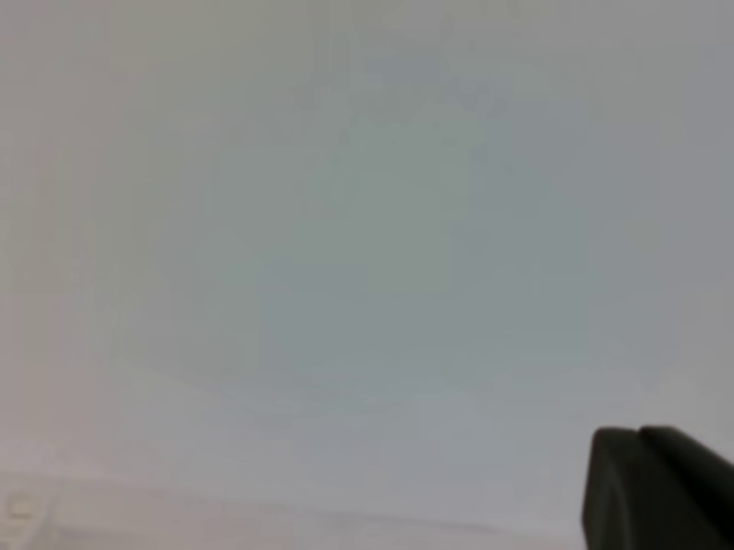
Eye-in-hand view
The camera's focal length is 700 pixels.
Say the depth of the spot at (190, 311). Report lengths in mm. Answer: 570 millimeters.
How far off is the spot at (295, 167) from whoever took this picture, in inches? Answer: 20.5 inches.
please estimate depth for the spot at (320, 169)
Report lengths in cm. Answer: 52.1 centimeters.
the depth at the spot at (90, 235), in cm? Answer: 54.0 centimeters.
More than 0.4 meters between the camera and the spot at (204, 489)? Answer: Yes.
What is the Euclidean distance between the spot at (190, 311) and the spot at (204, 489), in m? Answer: 0.157 meters.
